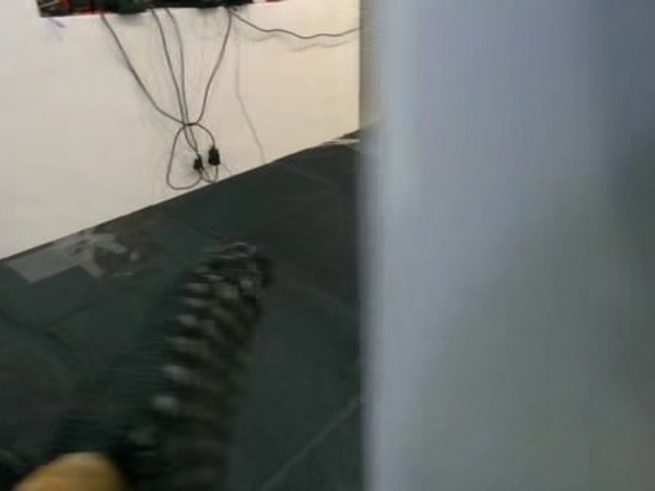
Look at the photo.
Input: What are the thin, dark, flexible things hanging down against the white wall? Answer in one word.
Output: Cables
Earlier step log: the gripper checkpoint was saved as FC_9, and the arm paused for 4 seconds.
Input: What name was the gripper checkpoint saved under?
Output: FC_9
Input: In this image, which is closer: the spot at (277, 435) or the spot at (277, 313)?
Output: the spot at (277, 435)
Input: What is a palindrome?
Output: A palindrome is a word or phrase that reads the same forwards and backwards.
Input: Checking: how far is the spot at pixel (546, 238) from my camera right now? No need to be exact. Don't use digits.
Output: four centimetres
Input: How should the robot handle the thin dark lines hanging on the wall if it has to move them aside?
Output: Gently, without pulling or snagging them
Input: What's the depth to the spot at (335, 487)? No need to be exact. Don't use digits.
Output: thirty centimetres
Input: Find the distance between the spot at (163, 447) and the camera. No need to be exact. Don't use digits.
Output: seven centimetres
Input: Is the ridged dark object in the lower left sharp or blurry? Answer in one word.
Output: Blurry
